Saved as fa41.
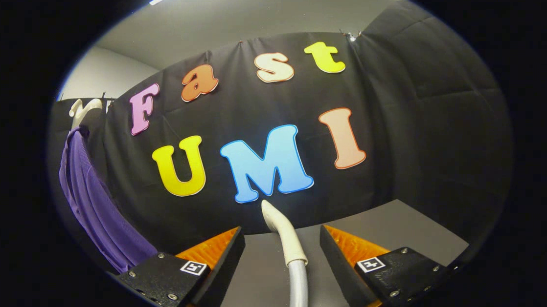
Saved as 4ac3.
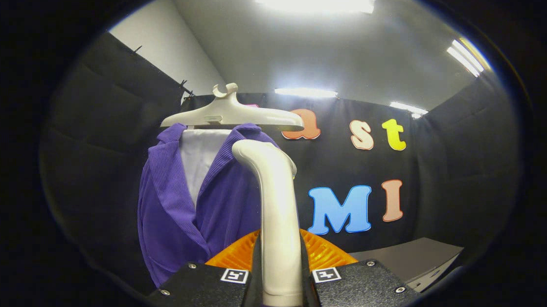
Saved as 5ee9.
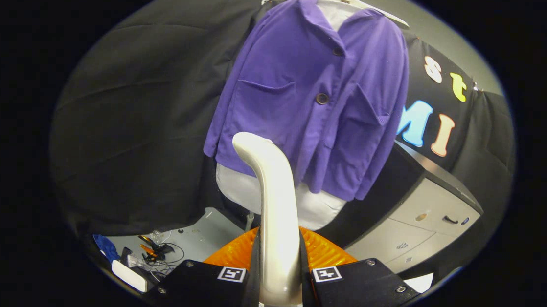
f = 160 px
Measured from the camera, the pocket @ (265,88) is 286 millimetres away.
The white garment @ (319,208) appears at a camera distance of 308 millimetres.
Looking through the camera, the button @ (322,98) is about 255 millimetres away.
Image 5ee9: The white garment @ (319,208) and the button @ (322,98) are 247 millimetres apart.
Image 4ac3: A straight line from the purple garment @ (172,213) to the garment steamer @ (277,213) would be 227 millimetres long.
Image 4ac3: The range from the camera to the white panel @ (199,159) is 314 millimetres.
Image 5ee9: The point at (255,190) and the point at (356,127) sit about 259 millimetres from each other.
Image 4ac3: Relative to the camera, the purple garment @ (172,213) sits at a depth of 227 millimetres.
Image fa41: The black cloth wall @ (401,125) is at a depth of 526 millimetres.
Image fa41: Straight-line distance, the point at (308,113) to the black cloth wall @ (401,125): 433 millimetres.
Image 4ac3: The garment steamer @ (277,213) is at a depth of 115 millimetres.
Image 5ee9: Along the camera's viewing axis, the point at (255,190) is 348 millimetres out.
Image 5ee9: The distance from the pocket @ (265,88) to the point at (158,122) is 652 millimetres.
